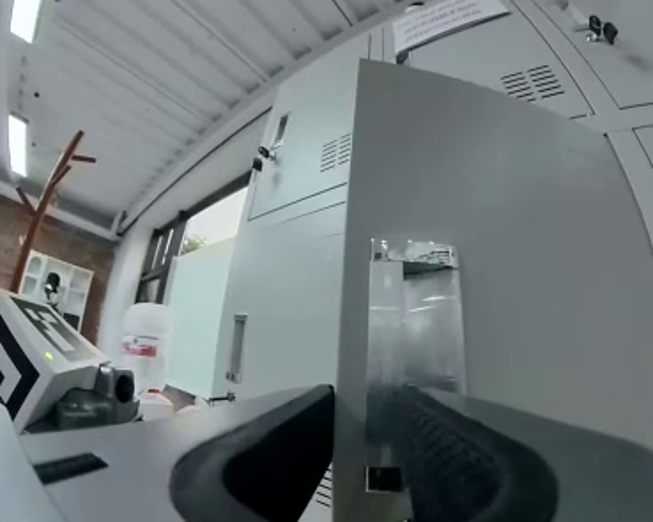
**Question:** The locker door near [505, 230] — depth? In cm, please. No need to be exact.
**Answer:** I'd say 12 cm.

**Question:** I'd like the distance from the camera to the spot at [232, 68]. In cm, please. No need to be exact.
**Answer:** It's about 161 cm away.

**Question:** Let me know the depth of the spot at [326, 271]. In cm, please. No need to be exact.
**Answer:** Maybe 34 cm.

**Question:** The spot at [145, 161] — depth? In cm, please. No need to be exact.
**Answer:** 262 cm.

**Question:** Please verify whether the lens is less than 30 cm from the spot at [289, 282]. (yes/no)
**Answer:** no

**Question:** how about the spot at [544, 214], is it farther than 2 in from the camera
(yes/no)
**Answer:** yes

